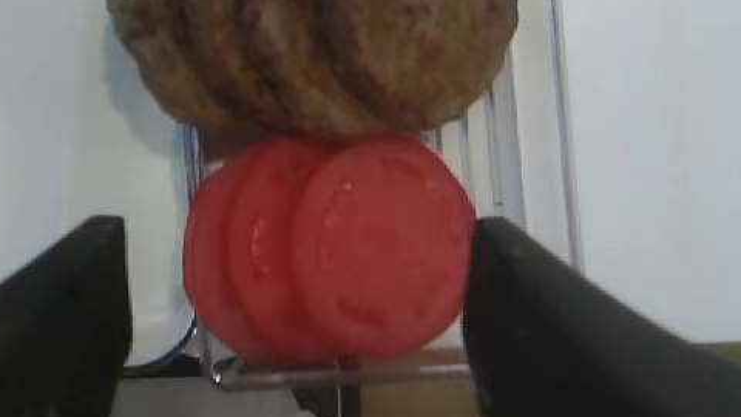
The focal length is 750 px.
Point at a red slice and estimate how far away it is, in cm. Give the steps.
Position in the image: (287, 161)
Edge pixels: (281, 139), (282, 351)
Apparent span = sqrt((282 - 281)^2 + (351 - 139)^2) = 212 px
Actual span ≈ 7.4 cm
Distance from the camera = focal length * actual span / apparent span = 750 * 7.4 / 212 = 26.2 cm
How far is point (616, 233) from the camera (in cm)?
30.5
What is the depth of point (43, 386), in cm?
8.7
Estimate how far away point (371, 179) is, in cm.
27.8
